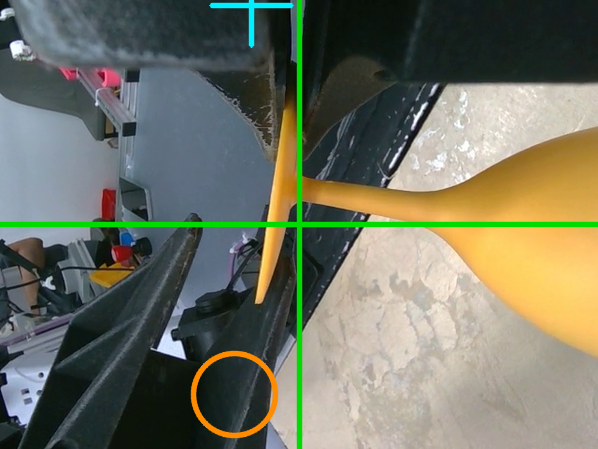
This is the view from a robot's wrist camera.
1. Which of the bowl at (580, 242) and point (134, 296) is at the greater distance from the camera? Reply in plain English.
Between the bowl at (580, 242) and point (134, 296), the greater distance from the camera belongs to point (134, 296).
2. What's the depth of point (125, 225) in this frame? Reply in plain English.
Looking through the camera, point (125, 225) is about 36.8 inches away.
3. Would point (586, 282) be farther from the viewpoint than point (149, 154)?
no
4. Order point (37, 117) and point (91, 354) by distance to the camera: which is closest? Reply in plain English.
Between point (37, 117) and point (91, 354), the one that comes first in depth is point (91, 354).
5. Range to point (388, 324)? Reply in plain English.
The distance between the lens and point (388, 324) is 16.5 inches.
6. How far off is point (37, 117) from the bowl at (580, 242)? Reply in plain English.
Taking depth into account, the bowl at (580, 242) and point (37, 117) are 112.0 inches apart.
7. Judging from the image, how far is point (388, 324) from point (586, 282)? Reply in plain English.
A string stretched from point (388, 324) to point (586, 282) would measure 12.7 inches.
